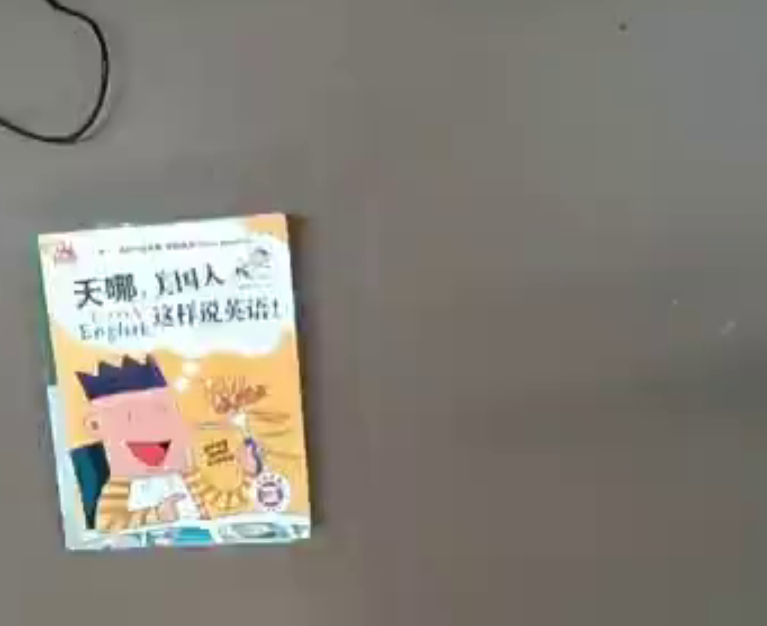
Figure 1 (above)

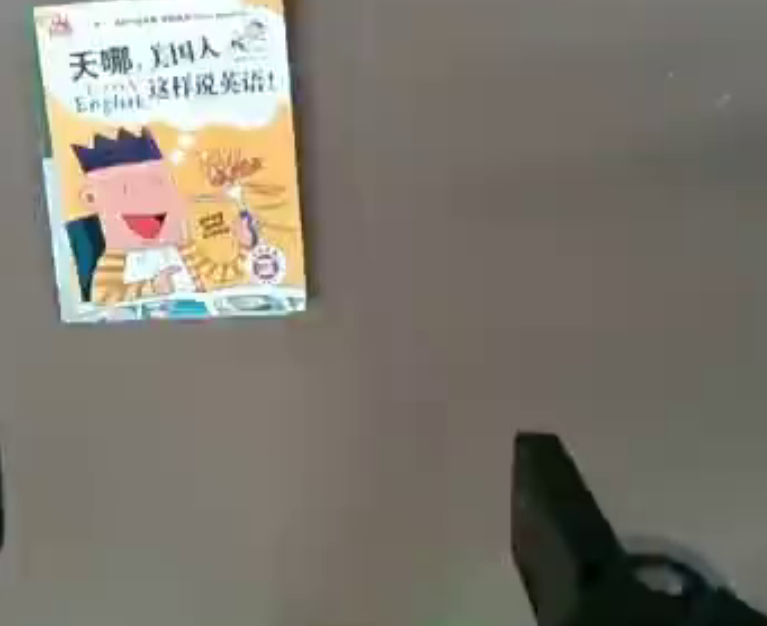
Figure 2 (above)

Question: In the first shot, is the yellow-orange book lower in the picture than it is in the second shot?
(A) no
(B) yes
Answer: (B)

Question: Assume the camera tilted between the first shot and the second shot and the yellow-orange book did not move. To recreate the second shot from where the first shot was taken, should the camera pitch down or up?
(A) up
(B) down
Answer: (B)

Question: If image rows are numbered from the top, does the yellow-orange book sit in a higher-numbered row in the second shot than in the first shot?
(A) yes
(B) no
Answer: (B)

